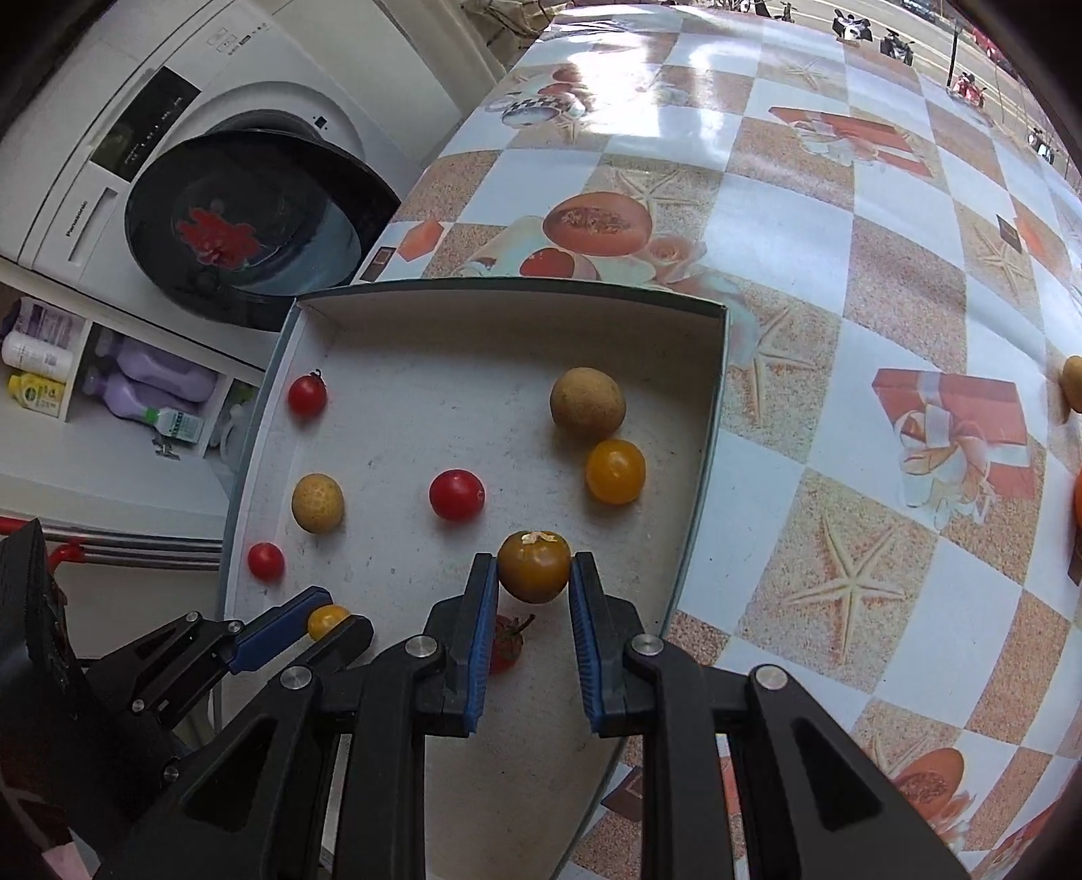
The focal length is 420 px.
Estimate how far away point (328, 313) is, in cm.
19.1
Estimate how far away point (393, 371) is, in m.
0.189
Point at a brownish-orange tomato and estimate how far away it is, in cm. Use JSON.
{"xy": [533, 566], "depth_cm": 11.3}
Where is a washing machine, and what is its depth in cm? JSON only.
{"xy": [257, 204], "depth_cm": 35.3}
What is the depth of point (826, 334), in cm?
12.4
